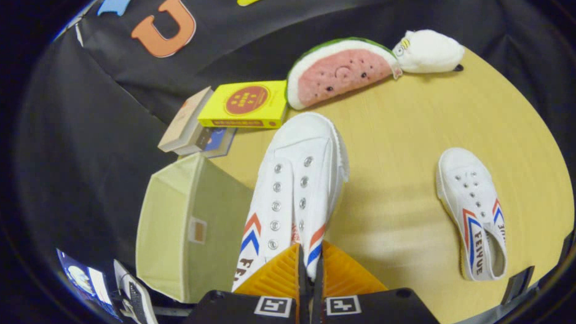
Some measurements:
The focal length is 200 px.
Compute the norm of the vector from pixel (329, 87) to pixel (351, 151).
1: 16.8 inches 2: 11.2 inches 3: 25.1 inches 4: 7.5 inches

4

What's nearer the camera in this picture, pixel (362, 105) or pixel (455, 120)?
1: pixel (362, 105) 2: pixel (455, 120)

2

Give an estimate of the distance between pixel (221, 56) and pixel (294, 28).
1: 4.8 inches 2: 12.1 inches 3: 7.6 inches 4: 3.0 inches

2

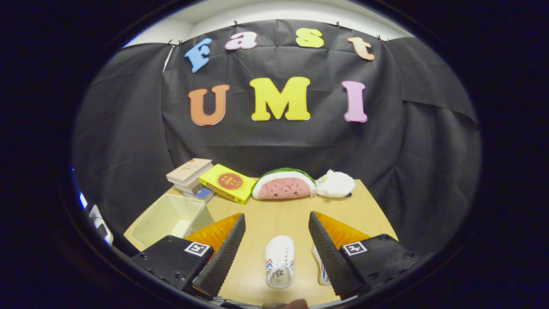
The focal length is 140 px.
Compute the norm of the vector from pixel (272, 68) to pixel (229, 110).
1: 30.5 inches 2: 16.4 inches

2

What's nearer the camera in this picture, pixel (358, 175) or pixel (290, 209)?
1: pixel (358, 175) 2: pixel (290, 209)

2

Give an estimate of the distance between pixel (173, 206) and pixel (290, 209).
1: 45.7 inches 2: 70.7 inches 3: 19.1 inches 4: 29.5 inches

3

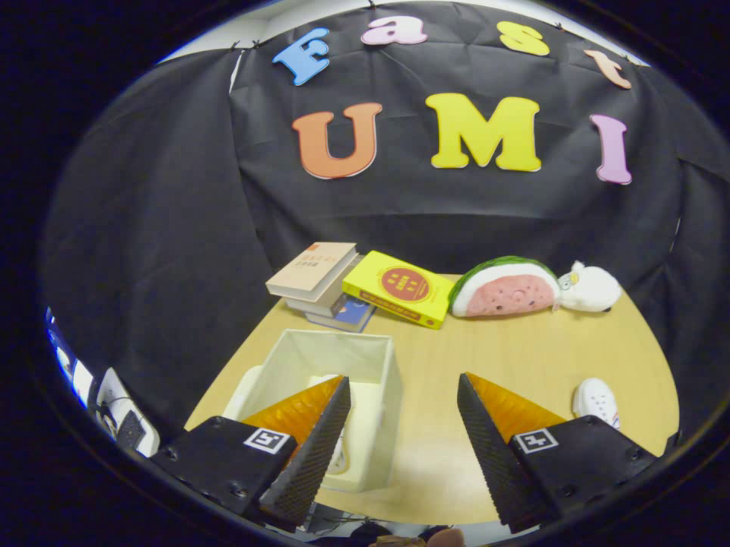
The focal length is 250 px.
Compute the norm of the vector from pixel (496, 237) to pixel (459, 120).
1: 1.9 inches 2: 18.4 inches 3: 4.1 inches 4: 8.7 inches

2

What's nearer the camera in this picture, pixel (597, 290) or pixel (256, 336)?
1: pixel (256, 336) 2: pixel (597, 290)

2

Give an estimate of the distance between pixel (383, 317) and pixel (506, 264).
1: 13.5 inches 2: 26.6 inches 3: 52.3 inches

1

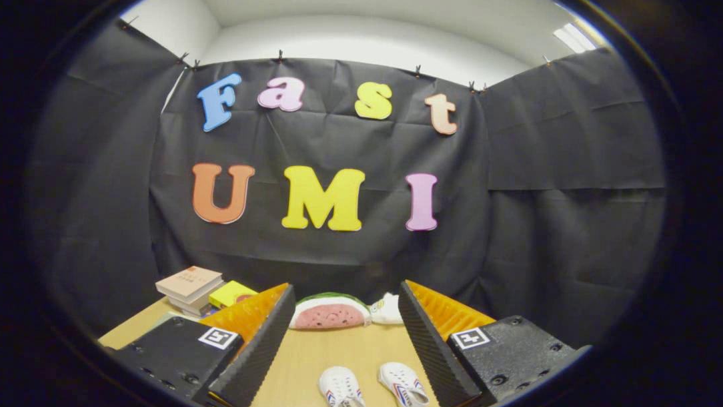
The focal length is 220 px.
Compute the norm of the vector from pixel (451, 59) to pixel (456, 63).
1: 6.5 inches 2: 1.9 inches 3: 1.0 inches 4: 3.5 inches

2

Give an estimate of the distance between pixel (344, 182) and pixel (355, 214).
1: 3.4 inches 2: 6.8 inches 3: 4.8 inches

2

